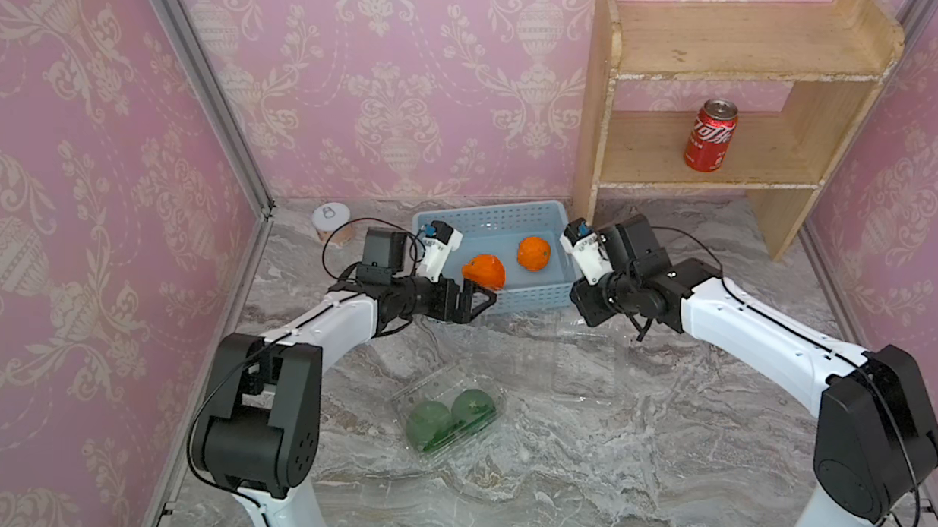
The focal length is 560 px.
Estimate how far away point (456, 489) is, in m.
0.853
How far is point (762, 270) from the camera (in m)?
1.113
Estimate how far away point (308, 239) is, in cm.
116.7
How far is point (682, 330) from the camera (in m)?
0.643
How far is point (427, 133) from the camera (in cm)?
113.0
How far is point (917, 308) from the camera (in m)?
0.941
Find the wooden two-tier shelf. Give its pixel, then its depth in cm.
(785, 159), 99.8 cm
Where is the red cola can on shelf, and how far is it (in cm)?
(706, 151), 95.0 cm
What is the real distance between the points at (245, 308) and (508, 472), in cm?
58.9
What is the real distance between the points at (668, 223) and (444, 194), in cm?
49.1
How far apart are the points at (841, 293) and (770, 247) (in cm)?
16.6
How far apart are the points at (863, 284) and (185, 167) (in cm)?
127.0
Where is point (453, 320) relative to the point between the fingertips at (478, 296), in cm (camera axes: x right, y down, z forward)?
-3.3, 3.0, -9.0
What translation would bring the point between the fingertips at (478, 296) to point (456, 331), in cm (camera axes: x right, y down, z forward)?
-4.4, 7.0, 8.7
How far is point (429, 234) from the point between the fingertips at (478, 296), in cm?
14.2
